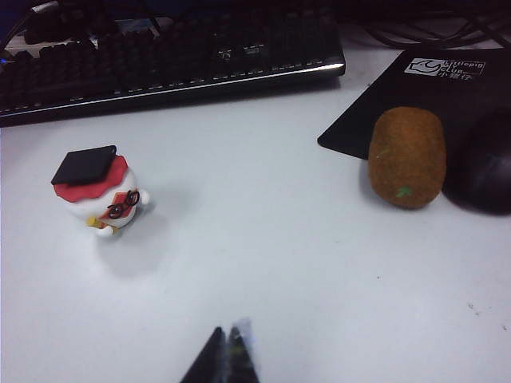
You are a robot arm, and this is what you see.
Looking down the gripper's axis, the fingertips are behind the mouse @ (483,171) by 15.9 cm.
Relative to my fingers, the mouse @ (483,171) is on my right.
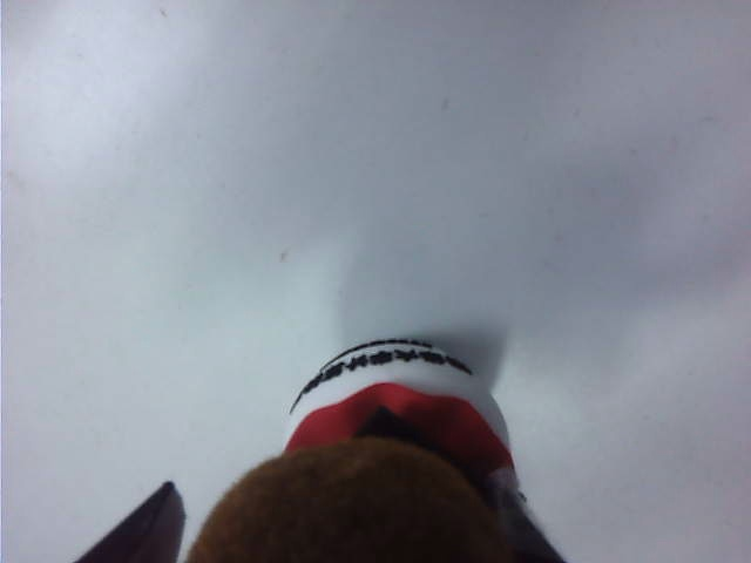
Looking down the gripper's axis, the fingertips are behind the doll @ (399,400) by 2.4 cm.
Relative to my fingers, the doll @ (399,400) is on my right.
